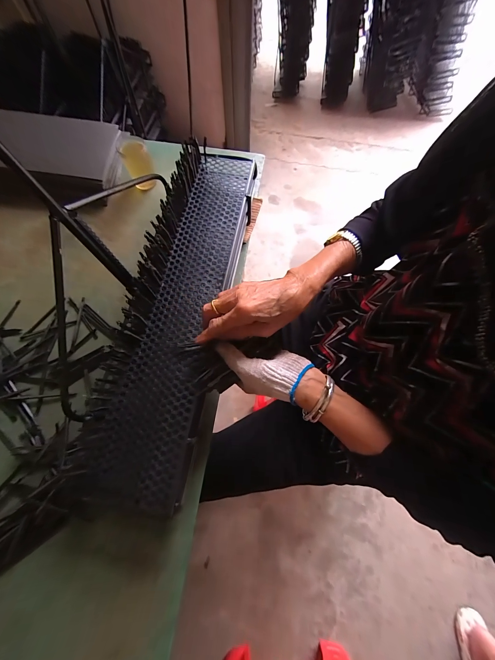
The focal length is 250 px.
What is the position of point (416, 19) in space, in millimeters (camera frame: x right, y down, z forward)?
(805, -1477, 1176)

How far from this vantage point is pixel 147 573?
1.170 ft

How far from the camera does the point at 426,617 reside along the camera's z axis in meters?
0.813

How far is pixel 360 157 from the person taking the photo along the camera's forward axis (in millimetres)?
1443

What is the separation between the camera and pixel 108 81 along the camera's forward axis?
0.772 m

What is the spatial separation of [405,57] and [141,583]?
226.3 cm

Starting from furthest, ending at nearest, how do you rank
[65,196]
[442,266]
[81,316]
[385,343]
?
[65,196] → [81,316] → [385,343] → [442,266]

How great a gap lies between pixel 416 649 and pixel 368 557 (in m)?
0.286

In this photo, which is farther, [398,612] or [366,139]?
[366,139]

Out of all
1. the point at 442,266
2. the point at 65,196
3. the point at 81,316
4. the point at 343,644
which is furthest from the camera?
the point at 343,644

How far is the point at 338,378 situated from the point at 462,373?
0.581ft

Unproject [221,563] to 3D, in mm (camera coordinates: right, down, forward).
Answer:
(-86, 781, 826)

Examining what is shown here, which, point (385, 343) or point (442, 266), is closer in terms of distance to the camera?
point (442, 266)

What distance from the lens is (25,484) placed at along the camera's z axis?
38.3 cm

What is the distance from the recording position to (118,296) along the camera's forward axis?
48.8 centimetres

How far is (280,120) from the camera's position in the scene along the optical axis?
156.7 cm

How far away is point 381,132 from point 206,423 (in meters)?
1.955

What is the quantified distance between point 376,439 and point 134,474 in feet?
1.011

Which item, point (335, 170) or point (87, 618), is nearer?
point (87, 618)

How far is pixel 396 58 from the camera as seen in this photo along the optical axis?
52.08 inches

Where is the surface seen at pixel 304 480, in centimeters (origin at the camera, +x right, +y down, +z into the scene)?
(10.4, 27.6, 45.2)

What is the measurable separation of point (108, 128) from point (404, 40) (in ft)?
5.432

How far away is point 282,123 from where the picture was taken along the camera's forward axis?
1552 mm
